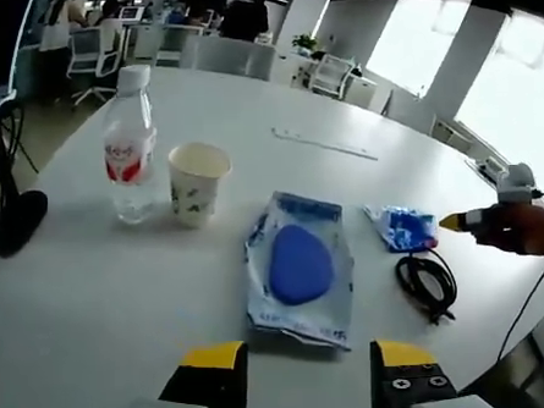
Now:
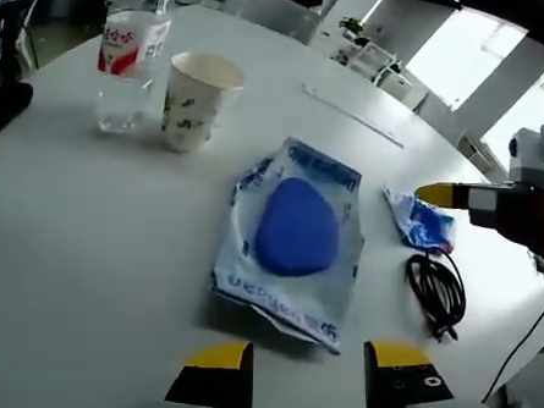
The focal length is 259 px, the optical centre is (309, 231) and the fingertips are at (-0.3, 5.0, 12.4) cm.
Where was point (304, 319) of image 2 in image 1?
[319, 331]
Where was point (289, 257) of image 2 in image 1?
[298, 290]
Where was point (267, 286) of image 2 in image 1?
[288, 314]
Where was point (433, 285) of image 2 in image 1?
[422, 279]
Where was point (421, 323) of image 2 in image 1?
[417, 313]
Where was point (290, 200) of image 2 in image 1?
[288, 245]
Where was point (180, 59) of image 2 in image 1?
[174, 154]
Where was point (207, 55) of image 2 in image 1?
[194, 142]
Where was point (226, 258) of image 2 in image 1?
[254, 301]
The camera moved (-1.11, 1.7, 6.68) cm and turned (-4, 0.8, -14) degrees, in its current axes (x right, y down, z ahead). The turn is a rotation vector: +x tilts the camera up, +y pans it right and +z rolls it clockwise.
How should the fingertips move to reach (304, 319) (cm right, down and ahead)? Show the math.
In image 1: (319, 331)
Lens distortion: small
With the camera's turn undone = (319, 331) rotated by (4, -0.8, 14) degrees = (293, 310)
Parallax in x = 293 - 304 = -11 px
Pixels from centre = 293 - 309 = -16 px
Depth = (focal length * move right - pixels from centre * move ahead) / parallax = (259 * (-1.11) - (-16) * 6.68) / (-11) = (-287.49 - (-106.88)) / (-11) = -180.61 / (-11) = 16.4 cm
Right of the camera: about -0.4 cm
Down from the camera: about 5.8 cm
From the fingertips = (right, down, depth) - fingertips = (-0.4, 5.8, 16.4) - (-0.3, 5.0, 12.4) = (-0.1, 0.8, 4.0) cm
Is that point where the fingertips would close? no
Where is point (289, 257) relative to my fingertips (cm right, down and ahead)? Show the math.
In image 1: (298, 290)
Lens distortion: small
With the camera's turn undone = (298, 290) rotated by (4, -0.8, 14) degrees = (283, 267)
Parallax in y = 267 - 257 = 10 px
Pixels from centre = 267 - 231 = 36 px
Depth = (focal length * move down - pixels from centre * move ahead) / parallax = (259 * 1.7 - 36 * 6.68) / 10 = (440.3 - 240.48) / 10 = 199.82 / 10 = 20.0 cm
Right of the camera = (x - centre x) * depth / focal length = (289 - 309) * 20.0 / 259 = -1.5 cm
Down from the camera = (y - centre y) * depth / focal length = (257 - 231) * 20.0 / 259 = 2.0 cm
From the fingertips = (right, down, depth) - fingertips = (-1.5, 2.0, 20.0) - (-0.3, 5.0, 12.4) = (-1.2, -3.0, 7.6) cm
Is that point where the fingertips would close? no
